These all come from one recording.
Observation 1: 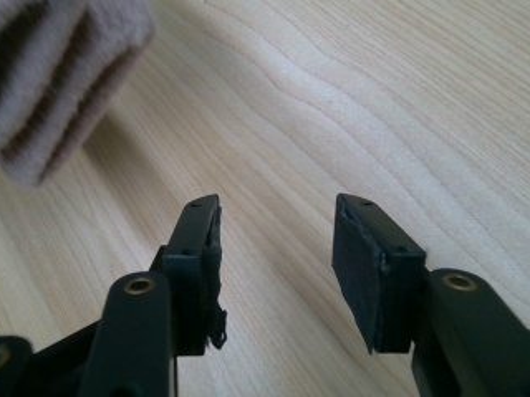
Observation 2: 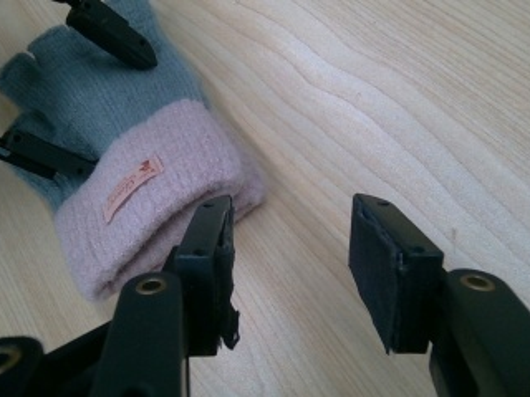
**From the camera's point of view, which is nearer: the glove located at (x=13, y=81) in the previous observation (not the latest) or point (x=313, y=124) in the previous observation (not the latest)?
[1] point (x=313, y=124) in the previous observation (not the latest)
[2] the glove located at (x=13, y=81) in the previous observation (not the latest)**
[2]

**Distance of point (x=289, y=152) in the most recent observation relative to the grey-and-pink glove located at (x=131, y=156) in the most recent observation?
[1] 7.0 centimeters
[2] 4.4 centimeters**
[1]

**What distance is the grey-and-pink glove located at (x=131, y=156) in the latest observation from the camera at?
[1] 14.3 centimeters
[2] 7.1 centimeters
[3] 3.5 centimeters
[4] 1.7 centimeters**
[1]

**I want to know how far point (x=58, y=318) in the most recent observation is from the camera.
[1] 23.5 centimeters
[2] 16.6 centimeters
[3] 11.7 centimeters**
[2]

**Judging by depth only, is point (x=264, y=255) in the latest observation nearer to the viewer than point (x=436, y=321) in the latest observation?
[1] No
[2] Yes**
[1]

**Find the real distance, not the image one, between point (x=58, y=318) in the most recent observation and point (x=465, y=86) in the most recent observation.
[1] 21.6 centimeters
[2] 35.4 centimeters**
[1]

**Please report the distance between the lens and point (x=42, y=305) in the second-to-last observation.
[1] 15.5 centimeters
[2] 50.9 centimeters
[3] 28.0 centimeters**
[1]

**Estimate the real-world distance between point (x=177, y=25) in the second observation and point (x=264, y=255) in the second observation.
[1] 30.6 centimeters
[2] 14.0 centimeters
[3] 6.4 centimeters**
[2]

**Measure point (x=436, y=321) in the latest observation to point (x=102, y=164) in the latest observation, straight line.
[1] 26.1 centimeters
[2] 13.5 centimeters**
[2]

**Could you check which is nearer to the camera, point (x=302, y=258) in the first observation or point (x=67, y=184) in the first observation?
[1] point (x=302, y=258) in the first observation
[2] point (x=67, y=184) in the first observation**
[1]

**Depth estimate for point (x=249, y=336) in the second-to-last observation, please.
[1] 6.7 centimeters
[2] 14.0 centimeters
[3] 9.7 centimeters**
[2]

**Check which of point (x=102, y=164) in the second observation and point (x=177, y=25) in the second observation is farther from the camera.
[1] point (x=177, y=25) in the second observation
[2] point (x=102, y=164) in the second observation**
[1]

